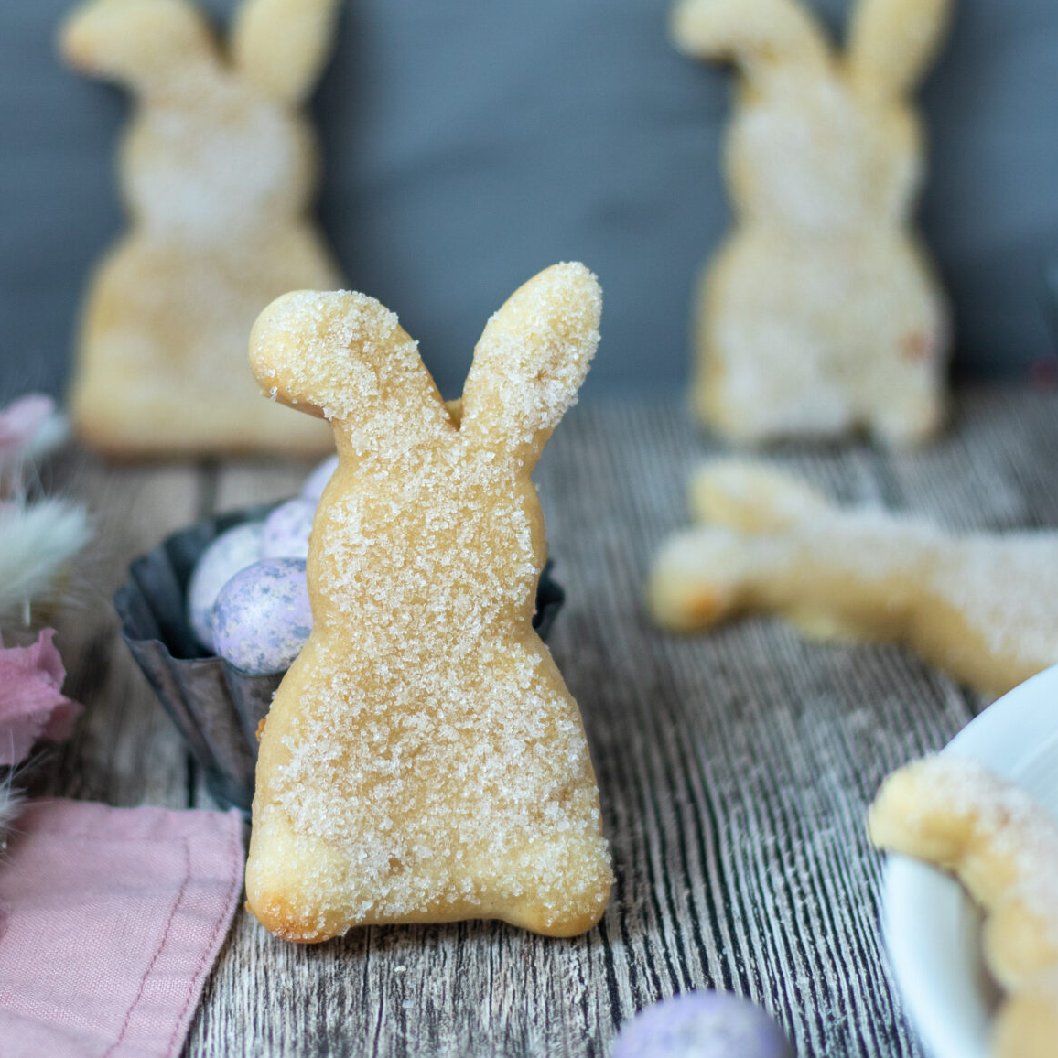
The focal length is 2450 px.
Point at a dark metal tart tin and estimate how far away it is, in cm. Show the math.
Position in the image: (207, 676)
Edges: (133, 653), (545, 639)
Span in pixels = √((545 − 133)² + (653 − 639)²) = 412 px
Real span ≈ 6.4 cm
Distance = focal length × real span / span in pixels = 2450 × 6.4 / 412 = 38.1 cm
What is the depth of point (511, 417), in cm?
33.8
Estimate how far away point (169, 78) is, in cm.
48.9
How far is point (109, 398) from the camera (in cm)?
50.8
